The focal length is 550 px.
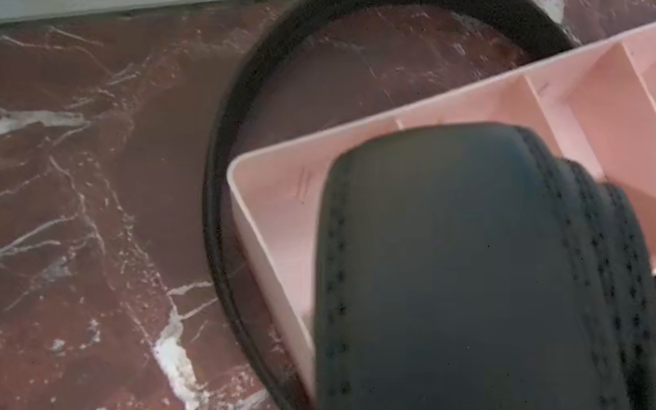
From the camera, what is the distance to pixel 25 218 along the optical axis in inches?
11.30

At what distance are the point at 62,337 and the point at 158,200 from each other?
0.213ft

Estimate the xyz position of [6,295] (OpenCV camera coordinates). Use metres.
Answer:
(-0.121, 0.035, 0.277)

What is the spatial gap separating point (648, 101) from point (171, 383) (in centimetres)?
26.9

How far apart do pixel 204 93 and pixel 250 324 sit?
11.2 cm

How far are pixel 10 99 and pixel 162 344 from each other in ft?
0.396

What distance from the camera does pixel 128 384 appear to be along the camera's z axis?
0.887 ft

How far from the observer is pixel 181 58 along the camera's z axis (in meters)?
0.318

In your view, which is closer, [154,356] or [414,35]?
[154,356]

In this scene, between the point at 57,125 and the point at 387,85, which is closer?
the point at 57,125

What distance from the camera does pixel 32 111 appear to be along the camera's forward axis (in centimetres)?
30.1

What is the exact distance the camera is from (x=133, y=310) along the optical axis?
0.917ft

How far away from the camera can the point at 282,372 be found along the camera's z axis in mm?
274

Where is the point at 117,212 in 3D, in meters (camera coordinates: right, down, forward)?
(-0.087, 0.004, 0.292)

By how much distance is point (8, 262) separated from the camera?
0.922ft

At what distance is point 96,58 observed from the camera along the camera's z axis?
1.023 ft

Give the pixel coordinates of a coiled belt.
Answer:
[474, 405]
